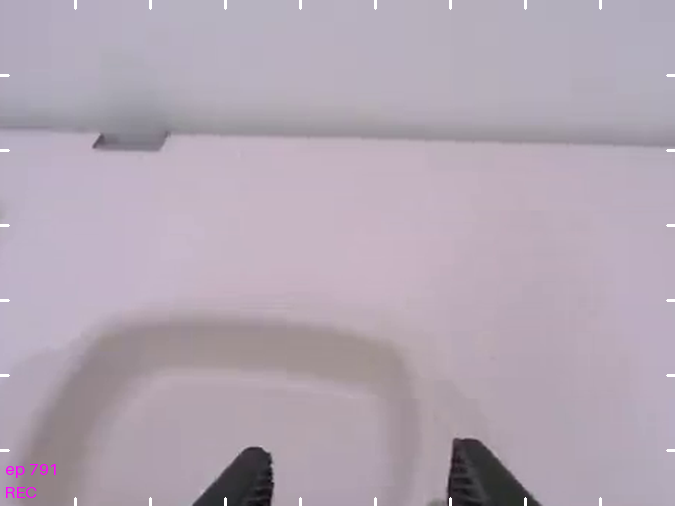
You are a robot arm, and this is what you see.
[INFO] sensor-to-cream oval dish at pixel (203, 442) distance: 30.8 centimeters
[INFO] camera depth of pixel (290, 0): 49.3 centimeters
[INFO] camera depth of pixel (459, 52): 51.0 centimeters
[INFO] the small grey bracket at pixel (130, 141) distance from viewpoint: 56.2 centimeters
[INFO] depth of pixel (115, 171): 51.5 centimeters
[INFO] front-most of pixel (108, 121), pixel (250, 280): pixel (250, 280)
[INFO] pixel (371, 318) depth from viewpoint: 37.7 centimeters
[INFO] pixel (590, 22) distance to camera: 48.5 centimeters
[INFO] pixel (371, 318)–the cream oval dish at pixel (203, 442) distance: 13.0 centimeters
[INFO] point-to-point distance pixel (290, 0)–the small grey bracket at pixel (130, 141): 20.4 centimeters
